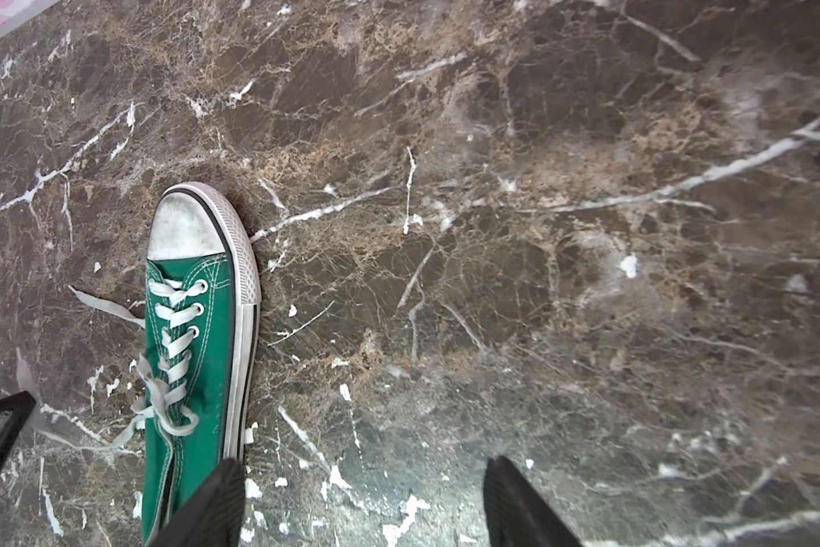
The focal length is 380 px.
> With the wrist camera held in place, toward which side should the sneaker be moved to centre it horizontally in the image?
right
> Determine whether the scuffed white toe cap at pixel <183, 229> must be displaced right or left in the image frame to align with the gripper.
right
